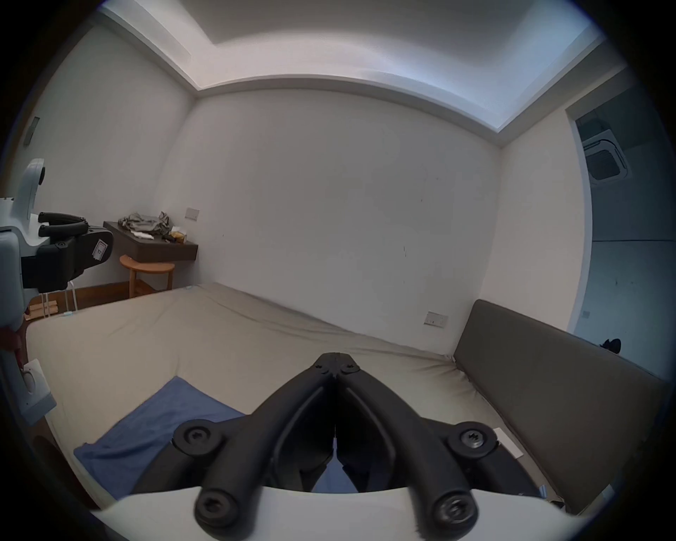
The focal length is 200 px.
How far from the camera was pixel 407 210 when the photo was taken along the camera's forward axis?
1295 millimetres

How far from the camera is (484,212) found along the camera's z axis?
1239mm

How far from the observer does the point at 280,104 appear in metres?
1.307

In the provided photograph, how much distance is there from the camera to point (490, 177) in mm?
1211

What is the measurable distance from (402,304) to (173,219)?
85.09 inches

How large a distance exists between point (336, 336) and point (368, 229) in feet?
2.397

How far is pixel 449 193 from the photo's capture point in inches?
49.55

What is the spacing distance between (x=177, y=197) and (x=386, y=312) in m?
2.131

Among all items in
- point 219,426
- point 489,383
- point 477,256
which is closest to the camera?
point 219,426

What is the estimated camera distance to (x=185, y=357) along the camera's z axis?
55.7 cm

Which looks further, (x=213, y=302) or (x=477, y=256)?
(x=477, y=256)

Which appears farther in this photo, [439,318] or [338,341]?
[439,318]

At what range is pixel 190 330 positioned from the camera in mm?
723

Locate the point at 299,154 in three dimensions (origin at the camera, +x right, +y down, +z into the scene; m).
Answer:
(-0.292, -0.878, 1.329)

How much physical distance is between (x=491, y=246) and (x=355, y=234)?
1.075 metres

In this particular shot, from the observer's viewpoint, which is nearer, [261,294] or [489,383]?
[489,383]

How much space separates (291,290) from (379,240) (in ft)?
2.336

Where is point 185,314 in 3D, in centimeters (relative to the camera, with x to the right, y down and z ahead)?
(-79.2, 22.5, 82.3)

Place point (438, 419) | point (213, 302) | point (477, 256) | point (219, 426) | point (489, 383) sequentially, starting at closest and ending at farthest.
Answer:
point (219, 426)
point (438, 419)
point (489, 383)
point (213, 302)
point (477, 256)

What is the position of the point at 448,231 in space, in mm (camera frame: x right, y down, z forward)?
(794, -284, 1278)

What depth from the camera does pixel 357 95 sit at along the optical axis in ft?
4.103

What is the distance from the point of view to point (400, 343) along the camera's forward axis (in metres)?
1.358

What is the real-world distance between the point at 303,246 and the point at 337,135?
890mm
